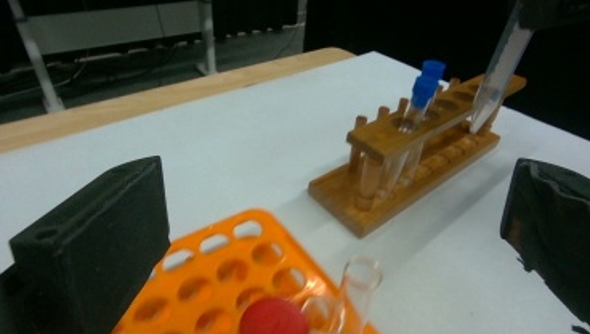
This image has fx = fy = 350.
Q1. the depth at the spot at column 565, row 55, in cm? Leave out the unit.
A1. 75.7

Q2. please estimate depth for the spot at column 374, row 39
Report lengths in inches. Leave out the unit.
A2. 50.4

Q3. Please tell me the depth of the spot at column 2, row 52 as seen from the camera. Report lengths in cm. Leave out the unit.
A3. 168.9

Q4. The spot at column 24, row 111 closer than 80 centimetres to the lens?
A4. Nope.

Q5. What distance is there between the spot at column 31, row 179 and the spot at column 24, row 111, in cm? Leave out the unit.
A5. 158.1

